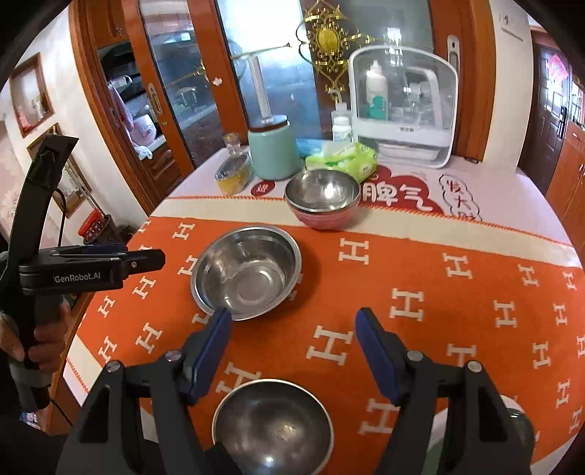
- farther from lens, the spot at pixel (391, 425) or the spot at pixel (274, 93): the spot at pixel (274, 93)
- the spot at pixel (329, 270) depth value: 0.319 m
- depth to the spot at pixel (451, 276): 0.271 m
